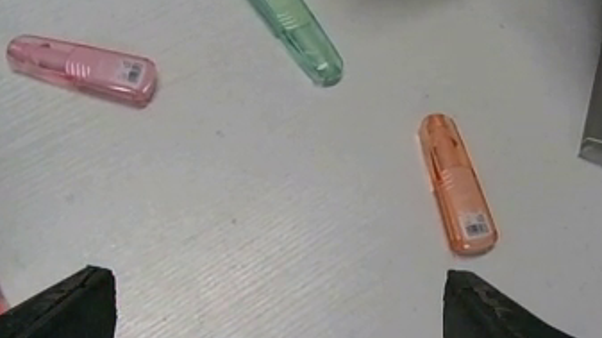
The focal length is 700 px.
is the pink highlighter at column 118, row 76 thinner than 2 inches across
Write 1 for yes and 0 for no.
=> 1
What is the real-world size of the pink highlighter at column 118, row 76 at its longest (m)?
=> 0.088 metres
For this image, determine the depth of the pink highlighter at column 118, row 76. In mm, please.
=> 396 millimetres
